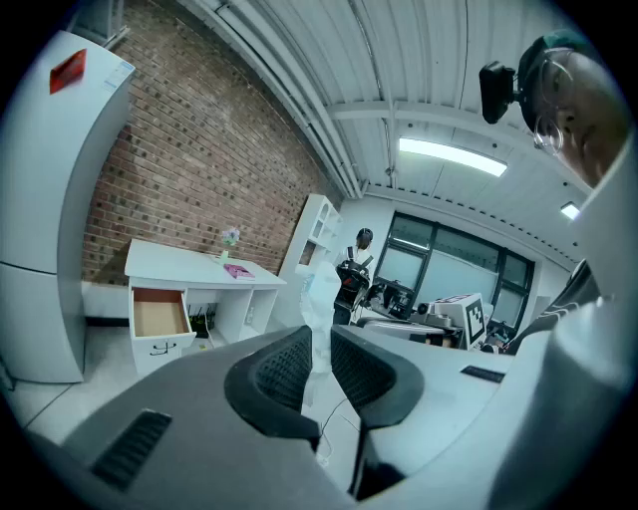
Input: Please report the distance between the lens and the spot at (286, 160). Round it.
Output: about 1.8 metres
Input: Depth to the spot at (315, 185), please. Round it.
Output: about 2.5 metres
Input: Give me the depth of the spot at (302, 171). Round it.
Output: about 2.1 metres
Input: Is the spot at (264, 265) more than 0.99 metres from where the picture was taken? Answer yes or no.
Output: yes
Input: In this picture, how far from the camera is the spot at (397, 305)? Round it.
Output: about 3.0 metres
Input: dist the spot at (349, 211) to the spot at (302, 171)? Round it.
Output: about 1.7 metres
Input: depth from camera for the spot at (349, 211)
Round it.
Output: about 3.5 metres
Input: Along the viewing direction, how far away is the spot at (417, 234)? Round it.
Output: about 3.2 metres
